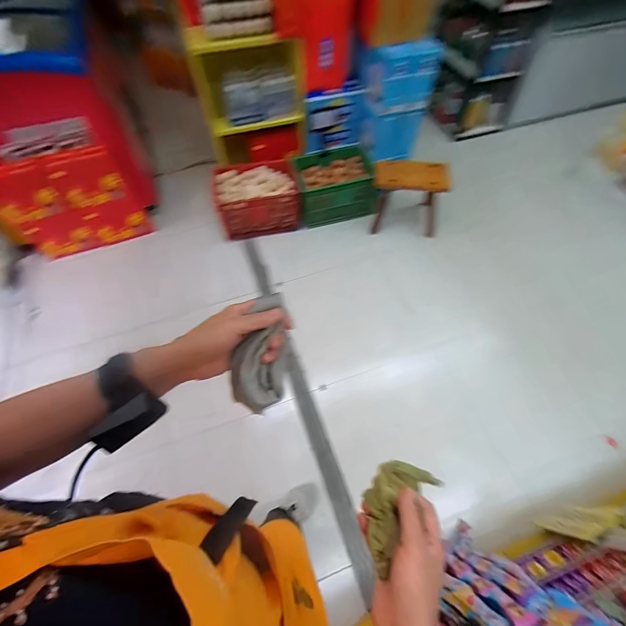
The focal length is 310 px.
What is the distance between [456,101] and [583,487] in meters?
2.312

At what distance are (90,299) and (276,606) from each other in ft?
6.192

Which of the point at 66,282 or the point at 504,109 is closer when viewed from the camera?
the point at 66,282

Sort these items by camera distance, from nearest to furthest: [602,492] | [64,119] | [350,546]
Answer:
[350,546], [602,492], [64,119]

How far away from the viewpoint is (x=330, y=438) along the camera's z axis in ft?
4.145

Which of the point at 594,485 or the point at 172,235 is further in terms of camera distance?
the point at 172,235

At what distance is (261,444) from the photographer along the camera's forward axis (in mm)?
1286

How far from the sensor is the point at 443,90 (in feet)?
6.965

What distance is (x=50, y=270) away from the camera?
1726 mm

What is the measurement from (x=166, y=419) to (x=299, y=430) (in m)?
0.544

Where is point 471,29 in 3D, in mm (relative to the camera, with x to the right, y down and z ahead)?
(956, -1706, 1894)

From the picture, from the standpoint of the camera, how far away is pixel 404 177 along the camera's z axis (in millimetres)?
1684

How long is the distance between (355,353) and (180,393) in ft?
3.157

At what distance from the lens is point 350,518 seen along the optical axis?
3.576ft

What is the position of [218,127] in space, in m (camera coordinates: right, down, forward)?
(-0.513, -1.007, 1.710)

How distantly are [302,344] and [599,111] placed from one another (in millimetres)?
2259

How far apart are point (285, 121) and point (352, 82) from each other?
1.246 feet

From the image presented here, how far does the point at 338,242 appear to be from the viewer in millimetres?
1899

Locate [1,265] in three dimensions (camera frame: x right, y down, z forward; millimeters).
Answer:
(-1691, -259, 1706)

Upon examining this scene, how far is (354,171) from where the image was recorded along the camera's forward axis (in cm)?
185.2

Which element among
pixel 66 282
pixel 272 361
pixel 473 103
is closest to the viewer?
pixel 272 361

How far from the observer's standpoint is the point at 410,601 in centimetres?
27.8

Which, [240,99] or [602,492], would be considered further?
[240,99]
